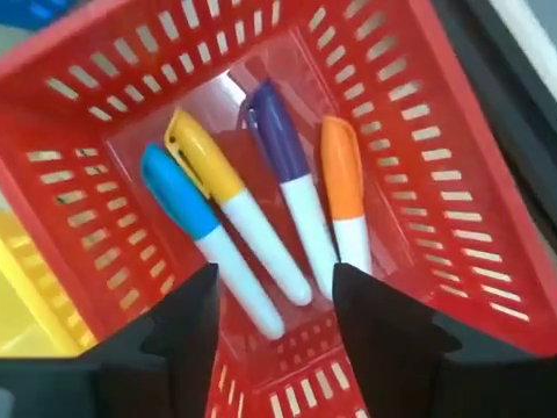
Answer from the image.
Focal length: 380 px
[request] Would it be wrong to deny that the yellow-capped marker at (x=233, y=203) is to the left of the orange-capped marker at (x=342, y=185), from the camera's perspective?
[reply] yes
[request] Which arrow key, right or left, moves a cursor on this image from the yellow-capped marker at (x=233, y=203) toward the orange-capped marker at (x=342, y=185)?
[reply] right
